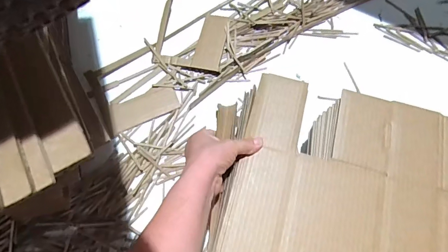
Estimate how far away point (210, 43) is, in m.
0.613
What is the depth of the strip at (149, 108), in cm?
57.0
